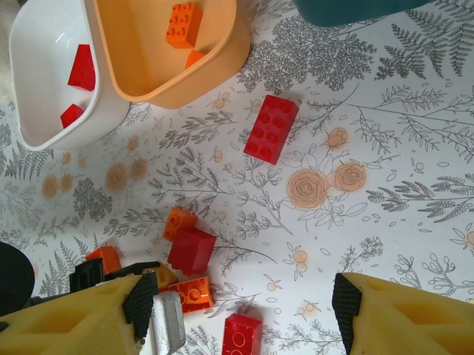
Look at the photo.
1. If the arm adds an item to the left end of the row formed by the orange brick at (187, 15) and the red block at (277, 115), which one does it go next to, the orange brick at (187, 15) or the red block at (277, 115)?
The orange brick.
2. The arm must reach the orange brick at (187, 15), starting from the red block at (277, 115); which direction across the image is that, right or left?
Left.
